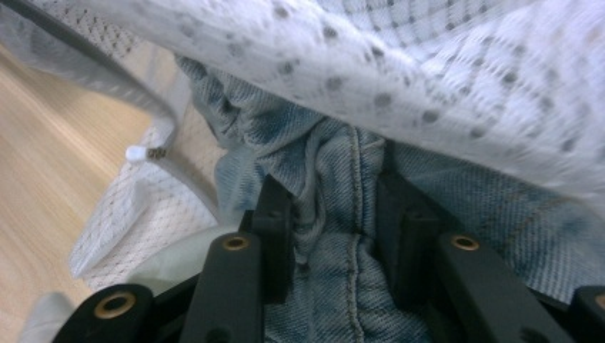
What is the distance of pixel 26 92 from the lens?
24.3 cm

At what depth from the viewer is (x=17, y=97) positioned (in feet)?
0.791

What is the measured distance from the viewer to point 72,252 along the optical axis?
7.02 inches

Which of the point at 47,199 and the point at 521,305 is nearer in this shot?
the point at 521,305

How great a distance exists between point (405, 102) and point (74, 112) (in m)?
0.252

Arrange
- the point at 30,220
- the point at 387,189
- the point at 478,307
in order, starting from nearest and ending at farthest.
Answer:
the point at 478,307
the point at 387,189
the point at 30,220

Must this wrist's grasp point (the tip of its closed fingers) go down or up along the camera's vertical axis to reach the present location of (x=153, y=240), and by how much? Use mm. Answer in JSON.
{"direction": "down", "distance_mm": 32}

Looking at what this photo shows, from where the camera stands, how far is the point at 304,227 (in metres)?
0.088

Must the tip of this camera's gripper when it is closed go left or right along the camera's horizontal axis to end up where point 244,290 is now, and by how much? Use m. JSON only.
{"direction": "left", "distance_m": 0.019}

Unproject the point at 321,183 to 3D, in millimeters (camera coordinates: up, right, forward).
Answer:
(-4, 6, 92)

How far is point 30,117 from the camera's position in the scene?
232mm

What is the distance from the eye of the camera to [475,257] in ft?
0.207

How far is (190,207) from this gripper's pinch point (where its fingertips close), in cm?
9.2

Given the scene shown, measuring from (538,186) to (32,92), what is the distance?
0.325 metres

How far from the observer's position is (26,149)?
221mm

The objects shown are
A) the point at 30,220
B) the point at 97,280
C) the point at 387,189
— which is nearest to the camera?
the point at 387,189

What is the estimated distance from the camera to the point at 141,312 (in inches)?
2.10

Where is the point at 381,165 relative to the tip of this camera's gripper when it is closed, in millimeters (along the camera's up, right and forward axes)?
(8, 15, -20)

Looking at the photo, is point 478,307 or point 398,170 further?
point 398,170

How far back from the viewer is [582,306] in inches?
2.13

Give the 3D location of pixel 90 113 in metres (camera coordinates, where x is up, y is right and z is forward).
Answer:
(0.042, -0.156, 0.227)

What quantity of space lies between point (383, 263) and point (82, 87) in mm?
264

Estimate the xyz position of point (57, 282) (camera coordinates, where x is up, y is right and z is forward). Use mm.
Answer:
(-64, -142, 179)

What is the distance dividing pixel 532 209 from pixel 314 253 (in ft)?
0.197

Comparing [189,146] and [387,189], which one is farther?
[189,146]

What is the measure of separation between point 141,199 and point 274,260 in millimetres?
128

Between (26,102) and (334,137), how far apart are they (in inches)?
10.68
